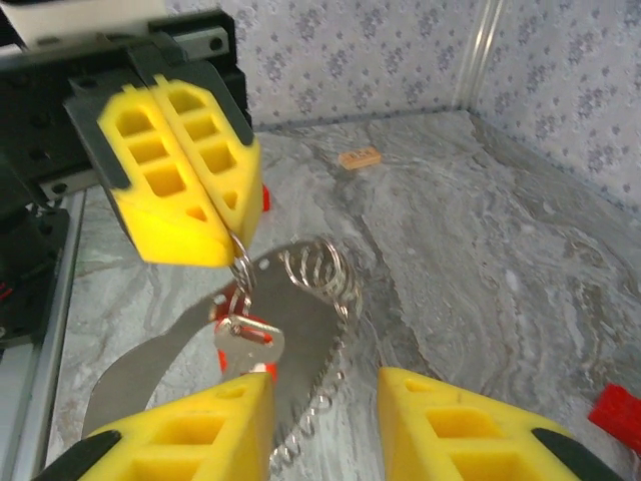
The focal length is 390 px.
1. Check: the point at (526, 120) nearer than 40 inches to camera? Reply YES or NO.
YES
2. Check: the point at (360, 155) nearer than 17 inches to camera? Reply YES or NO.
NO
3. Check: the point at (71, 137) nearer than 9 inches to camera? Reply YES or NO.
YES
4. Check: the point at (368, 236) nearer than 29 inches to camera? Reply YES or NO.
YES
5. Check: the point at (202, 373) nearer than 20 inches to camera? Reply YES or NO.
YES
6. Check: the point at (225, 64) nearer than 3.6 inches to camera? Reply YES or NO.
NO
